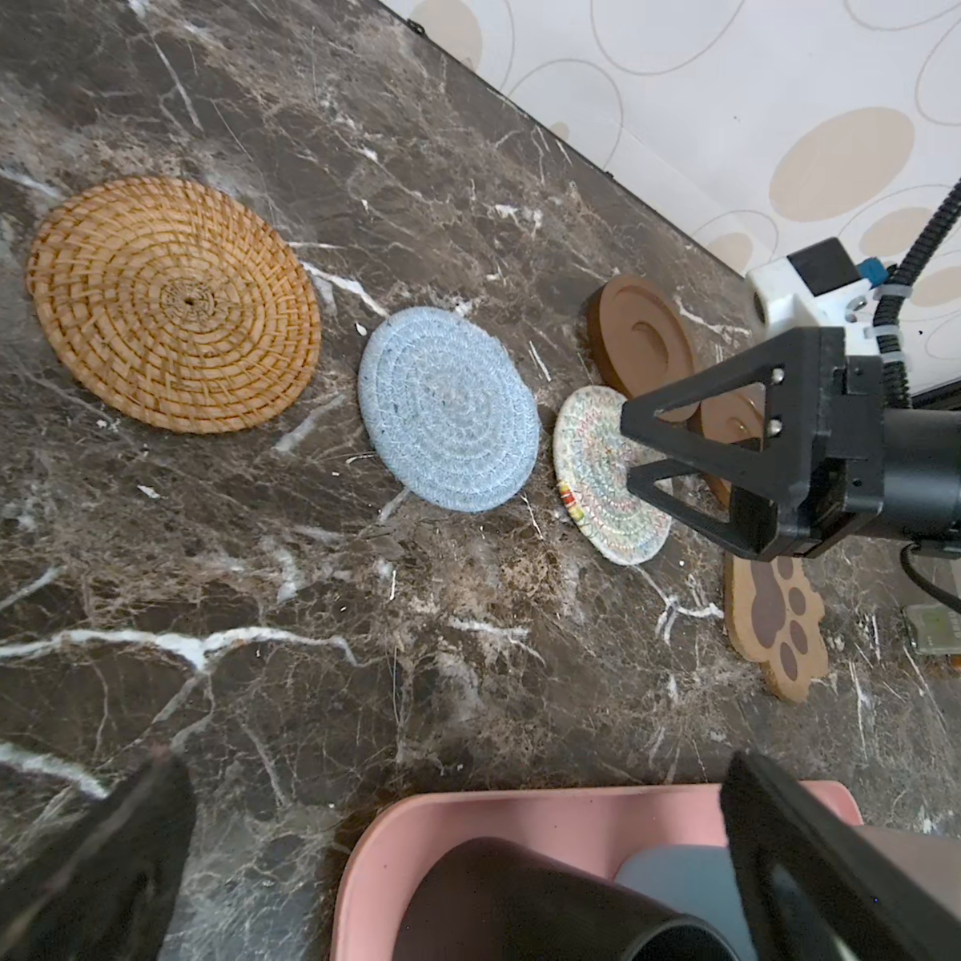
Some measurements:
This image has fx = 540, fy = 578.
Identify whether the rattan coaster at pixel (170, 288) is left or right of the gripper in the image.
Left, as far as I can tell.
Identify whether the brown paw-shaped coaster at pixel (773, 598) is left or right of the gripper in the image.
Right, as far as I can tell.
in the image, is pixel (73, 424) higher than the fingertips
Yes.
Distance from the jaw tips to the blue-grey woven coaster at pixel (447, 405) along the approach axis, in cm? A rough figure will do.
Around 20 centimeters forward.
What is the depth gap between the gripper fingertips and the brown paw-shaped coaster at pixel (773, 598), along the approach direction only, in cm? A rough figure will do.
25 centimeters forward.
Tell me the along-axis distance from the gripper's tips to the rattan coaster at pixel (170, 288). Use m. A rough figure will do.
Approx. 0.17 meters.
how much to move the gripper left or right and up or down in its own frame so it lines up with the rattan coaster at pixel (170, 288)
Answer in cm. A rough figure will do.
The in-plane displacement from the gripper axis to the rattan coaster at pixel (170, 288) amounts to 11 centimeters left and 6 centimeters up.
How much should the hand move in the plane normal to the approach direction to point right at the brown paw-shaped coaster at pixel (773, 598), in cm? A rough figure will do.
The gripper should go 24 centimeters right and 16 centimeters down.
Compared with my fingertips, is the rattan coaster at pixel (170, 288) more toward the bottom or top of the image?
The rattan coaster at pixel (170, 288) is nearer the top of the image than the fingertips.
